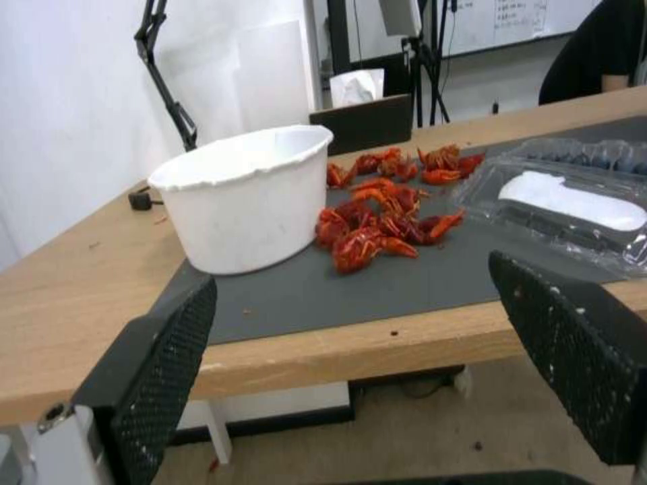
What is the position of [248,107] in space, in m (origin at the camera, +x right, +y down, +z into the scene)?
(-0.190, -0.259, 0.824)

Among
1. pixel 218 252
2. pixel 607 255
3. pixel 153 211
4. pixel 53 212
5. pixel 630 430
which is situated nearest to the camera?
pixel 630 430

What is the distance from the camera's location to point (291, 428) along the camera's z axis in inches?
46.78

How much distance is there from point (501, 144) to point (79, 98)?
3.318 ft

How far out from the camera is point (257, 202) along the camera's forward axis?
36.2 cm

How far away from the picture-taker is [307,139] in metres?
0.481

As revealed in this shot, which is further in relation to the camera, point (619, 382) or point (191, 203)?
point (191, 203)

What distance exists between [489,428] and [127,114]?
130.0 cm

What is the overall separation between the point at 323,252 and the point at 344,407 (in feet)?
2.911

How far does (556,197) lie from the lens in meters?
0.335

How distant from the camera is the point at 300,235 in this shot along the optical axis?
40.1cm

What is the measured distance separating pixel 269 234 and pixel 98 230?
18.98 inches

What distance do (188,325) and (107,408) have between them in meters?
0.030

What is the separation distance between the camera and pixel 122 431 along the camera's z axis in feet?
0.218

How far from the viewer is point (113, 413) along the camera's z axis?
67 millimetres

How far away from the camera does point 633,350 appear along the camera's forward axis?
0.219 feet

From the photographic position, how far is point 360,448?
1.089 m

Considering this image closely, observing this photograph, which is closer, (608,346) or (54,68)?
(608,346)

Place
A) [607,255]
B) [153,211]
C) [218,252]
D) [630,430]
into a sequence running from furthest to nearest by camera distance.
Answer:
[153,211] > [218,252] > [607,255] > [630,430]

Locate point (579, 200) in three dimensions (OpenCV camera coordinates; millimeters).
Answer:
(253, -32, 320)

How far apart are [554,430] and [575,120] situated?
2.526ft

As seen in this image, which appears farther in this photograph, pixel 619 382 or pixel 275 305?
pixel 275 305

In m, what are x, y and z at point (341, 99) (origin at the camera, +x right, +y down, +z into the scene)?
(0.043, -0.261, 0.784)
